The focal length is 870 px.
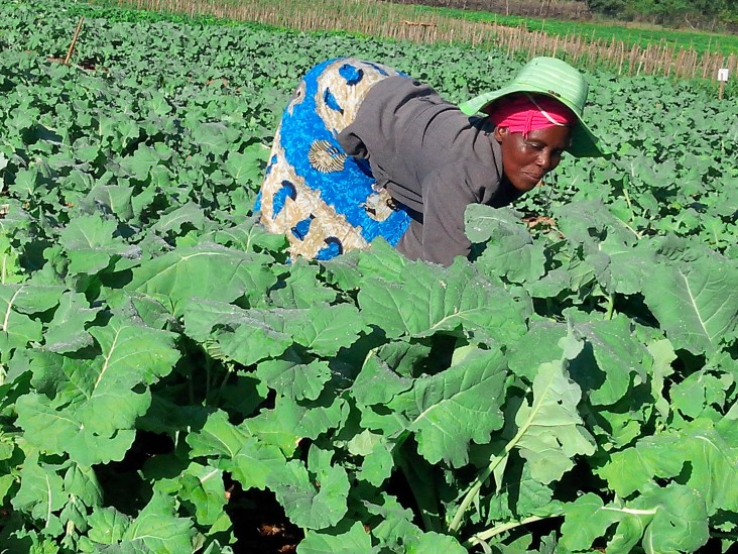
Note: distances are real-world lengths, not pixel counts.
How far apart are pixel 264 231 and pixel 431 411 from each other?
3.67 ft

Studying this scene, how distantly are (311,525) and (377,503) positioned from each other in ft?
1.08

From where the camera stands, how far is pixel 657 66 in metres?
25.1

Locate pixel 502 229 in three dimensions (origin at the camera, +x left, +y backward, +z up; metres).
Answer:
(-0.41, -2.63, 0.14)

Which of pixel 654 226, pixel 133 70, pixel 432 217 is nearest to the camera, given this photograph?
pixel 432 217

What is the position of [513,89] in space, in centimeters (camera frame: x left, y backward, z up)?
(-53, -320, 69)

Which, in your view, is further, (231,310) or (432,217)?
(432,217)

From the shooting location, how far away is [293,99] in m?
4.30

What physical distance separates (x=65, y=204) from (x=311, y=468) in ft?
10.6

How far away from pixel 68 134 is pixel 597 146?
3.94 m

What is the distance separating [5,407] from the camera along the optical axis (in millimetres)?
2162

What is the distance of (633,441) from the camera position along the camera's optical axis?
221 cm

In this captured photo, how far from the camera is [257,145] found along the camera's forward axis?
5.83 metres

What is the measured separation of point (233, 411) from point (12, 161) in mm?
3032

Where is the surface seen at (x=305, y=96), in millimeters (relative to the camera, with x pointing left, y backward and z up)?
(298, -4098, 852)

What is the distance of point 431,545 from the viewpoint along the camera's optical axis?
1.80 meters

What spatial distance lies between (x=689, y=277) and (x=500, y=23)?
47.4 metres

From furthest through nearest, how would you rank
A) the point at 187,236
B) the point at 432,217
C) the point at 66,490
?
the point at 432,217
the point at 187,236
the point at 66,490

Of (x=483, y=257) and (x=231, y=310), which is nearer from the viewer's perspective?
(x=231, y=310)

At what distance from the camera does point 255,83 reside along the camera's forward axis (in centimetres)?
1365

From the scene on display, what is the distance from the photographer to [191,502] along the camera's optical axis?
6.57ft

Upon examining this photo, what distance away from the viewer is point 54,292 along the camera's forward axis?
2.22m

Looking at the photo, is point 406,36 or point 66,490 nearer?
point 66,490
